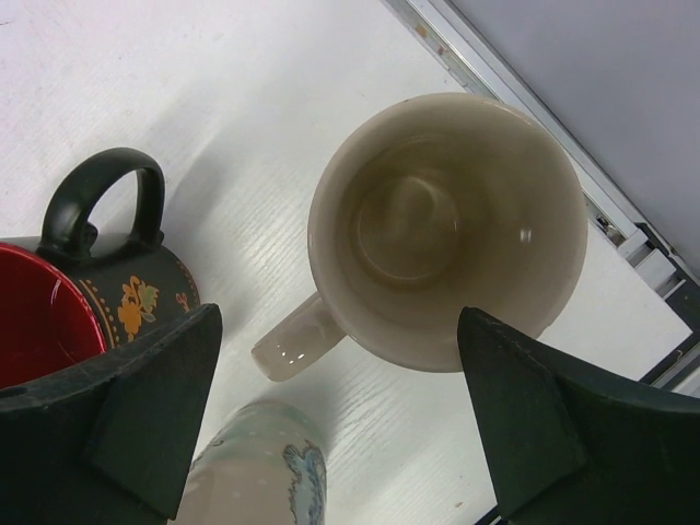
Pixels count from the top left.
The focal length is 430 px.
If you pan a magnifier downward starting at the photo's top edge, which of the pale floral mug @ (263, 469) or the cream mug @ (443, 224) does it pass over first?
the cream mug
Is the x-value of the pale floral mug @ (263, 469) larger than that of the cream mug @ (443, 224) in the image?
no
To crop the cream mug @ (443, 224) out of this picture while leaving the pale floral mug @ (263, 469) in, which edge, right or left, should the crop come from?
right
